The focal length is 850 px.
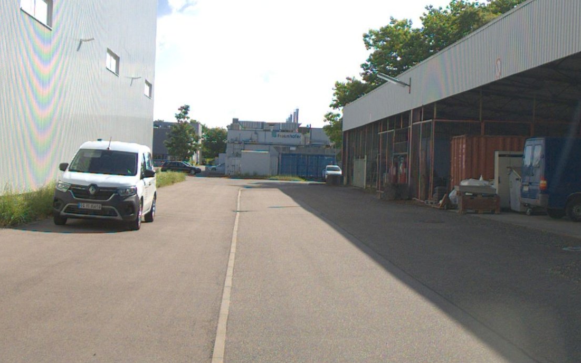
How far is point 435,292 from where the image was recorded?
1033 centimetres

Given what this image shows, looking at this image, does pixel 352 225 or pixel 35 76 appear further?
pixel 35 76

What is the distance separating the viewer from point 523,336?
765 cm

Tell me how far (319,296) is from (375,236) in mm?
8338

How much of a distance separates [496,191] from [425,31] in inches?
1821

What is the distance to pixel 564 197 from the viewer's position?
2420 cm

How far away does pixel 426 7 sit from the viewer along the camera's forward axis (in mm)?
73793

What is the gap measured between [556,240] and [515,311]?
9146mm

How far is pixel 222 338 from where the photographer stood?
25.5 ft

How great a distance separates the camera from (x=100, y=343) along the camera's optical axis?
23.6ft

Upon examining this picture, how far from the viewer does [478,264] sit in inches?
522

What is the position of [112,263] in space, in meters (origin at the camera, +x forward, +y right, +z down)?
(12.45, -2.61, 1.14)

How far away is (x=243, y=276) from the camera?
39.1ft

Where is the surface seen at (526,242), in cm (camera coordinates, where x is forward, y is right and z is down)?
(1731, 476, 117)

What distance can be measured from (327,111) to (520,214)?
1927 inches

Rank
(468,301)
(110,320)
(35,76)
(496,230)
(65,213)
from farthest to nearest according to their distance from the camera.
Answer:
(35,76) > (496,230) > (65,213) > (468,301) > (110,320)

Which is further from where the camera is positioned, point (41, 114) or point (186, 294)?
point (41, 114)

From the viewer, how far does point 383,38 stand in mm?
72932

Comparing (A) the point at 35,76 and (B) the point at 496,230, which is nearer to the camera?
(B) the point at 496,230

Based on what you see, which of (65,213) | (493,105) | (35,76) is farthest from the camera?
(493,105)

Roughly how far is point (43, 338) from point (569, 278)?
24.3 feet

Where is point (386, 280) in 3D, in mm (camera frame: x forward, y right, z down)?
(11508, 1283, 1264)

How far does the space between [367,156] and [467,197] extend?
26696 millimetres
